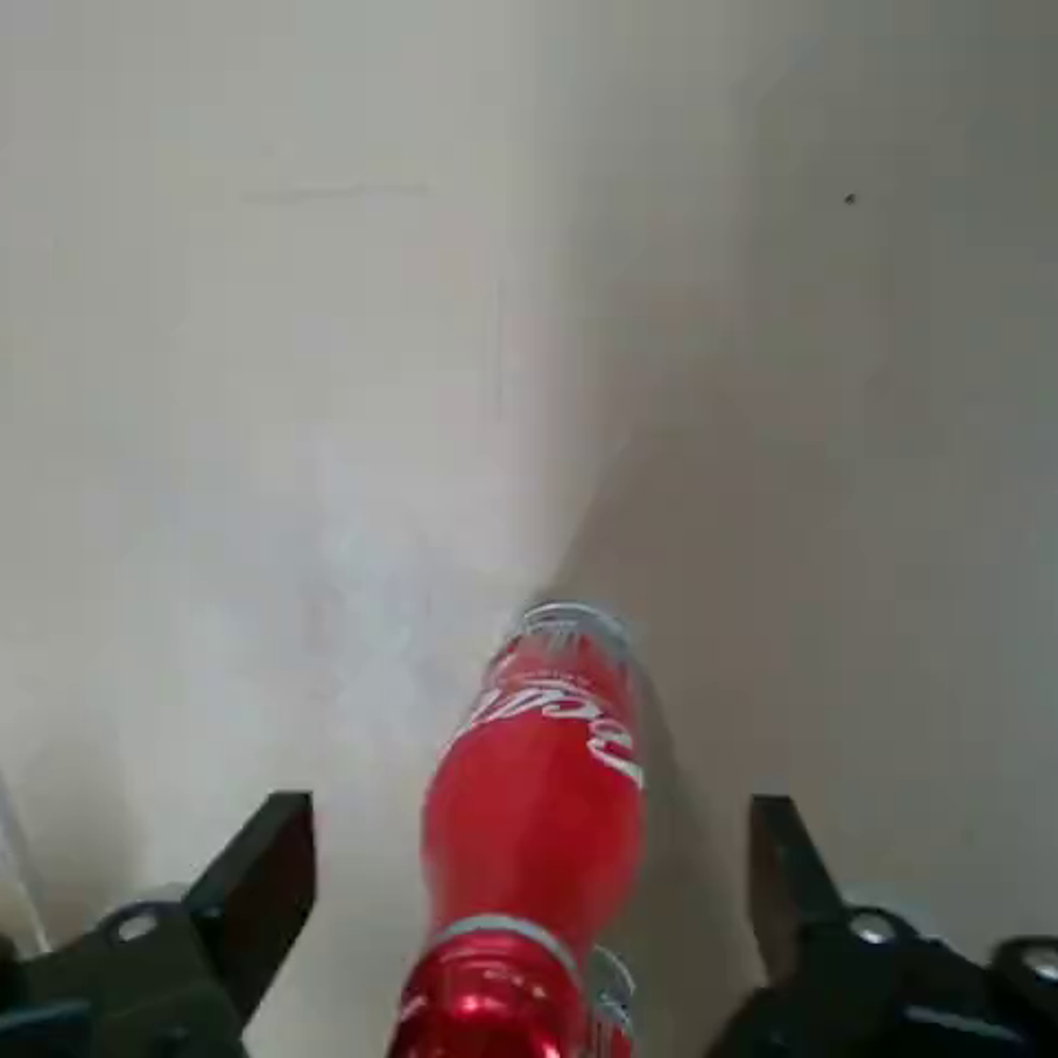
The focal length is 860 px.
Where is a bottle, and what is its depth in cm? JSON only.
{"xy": [530, 825], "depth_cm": 16.1}
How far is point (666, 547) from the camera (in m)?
0.29
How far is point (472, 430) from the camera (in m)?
0.29
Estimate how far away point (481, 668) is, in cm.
30.6
